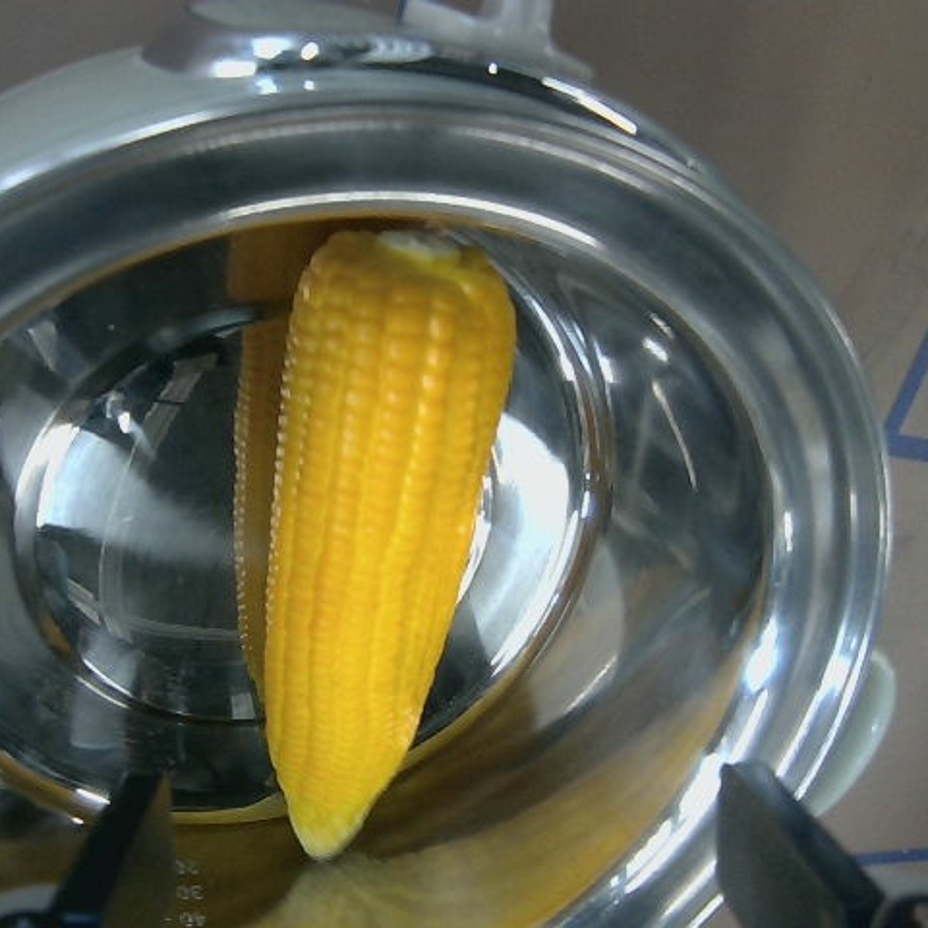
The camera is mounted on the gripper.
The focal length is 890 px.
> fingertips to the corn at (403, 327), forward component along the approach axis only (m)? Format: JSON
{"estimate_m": 0.023}
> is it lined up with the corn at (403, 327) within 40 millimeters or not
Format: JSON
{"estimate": false}
